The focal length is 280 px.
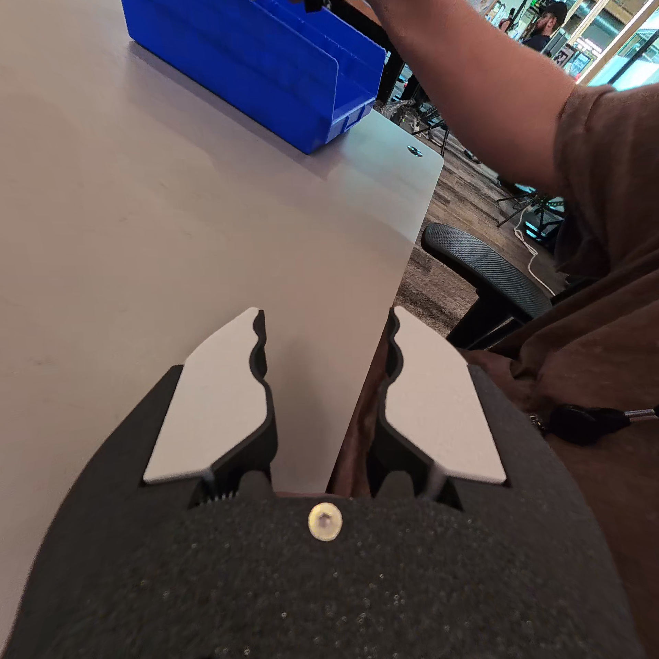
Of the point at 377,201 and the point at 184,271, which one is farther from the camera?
the point at 377,201

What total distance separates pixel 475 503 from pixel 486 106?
0.372 m

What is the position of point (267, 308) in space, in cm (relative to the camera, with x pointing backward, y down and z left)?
(-21.6, -1.6, 4.8)

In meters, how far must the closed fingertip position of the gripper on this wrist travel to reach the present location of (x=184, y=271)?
0.127

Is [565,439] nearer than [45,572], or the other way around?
[45,572]

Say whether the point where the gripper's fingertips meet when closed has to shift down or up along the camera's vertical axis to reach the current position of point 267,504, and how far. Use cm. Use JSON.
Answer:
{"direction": "down", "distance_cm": 4.2}

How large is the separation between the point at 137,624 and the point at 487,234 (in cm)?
268.6

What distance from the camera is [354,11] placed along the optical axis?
142.8 cm

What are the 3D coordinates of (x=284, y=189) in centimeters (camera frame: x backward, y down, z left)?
(-30.7, -15.5, 5.0)

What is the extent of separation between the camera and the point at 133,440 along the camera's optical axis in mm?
67

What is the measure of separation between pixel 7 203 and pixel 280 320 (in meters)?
0.191

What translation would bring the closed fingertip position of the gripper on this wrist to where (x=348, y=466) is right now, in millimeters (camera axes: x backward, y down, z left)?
(-96, 128, -18)

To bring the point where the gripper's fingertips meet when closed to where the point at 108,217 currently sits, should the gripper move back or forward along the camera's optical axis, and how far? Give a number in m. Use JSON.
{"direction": "forward", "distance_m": 0.060}

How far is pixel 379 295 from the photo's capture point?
0.903ft

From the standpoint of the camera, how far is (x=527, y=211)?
287.9cm

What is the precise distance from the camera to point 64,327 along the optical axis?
0.511 feet

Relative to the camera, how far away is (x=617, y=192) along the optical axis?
248 millimetres

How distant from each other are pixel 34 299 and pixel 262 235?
16.0 cm

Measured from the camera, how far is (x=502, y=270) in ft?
1.295

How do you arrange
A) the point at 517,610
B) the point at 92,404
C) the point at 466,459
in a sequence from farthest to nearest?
the point at 92,404 → the point at 466,459 → the point at 517,610

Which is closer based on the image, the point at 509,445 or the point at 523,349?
the point at 509,445

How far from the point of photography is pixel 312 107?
0.320m

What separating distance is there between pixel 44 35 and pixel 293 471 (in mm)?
492

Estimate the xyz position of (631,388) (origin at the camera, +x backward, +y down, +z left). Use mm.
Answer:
(-202, 43, -220)

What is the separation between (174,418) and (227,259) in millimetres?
178

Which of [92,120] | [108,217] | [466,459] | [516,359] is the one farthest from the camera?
[516,359]

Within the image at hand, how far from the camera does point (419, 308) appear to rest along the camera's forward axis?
1.415m
